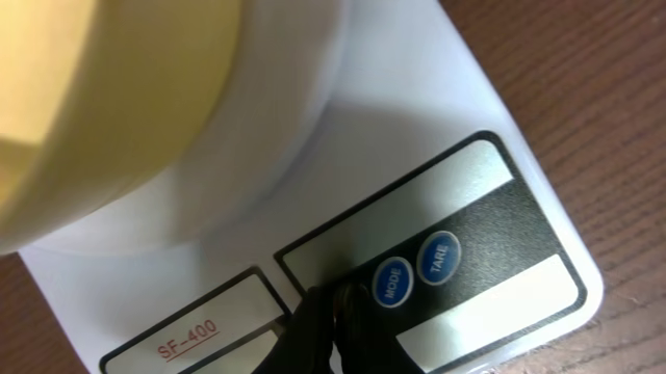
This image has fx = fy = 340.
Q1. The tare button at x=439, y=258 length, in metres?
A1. 0.015 m.

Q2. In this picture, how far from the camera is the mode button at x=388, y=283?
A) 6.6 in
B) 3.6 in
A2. B) 3.6 in

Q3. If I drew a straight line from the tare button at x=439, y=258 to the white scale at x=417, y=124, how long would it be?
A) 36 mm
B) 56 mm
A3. A) 36 mm

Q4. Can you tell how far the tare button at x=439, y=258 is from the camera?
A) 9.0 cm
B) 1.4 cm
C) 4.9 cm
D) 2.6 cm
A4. A) 9.0 cm

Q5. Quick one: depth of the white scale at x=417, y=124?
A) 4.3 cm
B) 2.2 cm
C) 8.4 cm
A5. C) 8.4 cm

